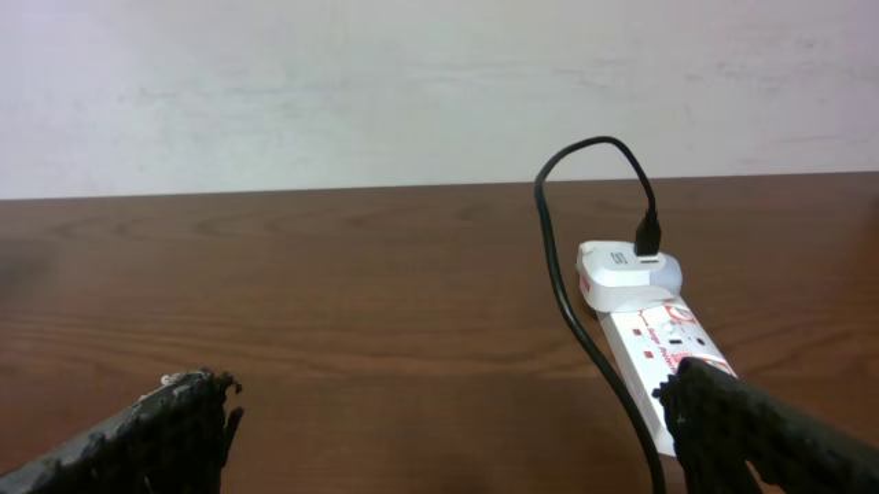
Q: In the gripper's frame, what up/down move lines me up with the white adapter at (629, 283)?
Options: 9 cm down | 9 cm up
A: 9 cm down
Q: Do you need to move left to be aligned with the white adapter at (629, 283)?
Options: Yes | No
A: No
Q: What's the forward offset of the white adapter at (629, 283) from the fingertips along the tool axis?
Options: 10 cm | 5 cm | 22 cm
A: 22 cm
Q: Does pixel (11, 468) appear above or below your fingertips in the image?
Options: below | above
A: below
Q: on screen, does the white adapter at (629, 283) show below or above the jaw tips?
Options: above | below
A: above
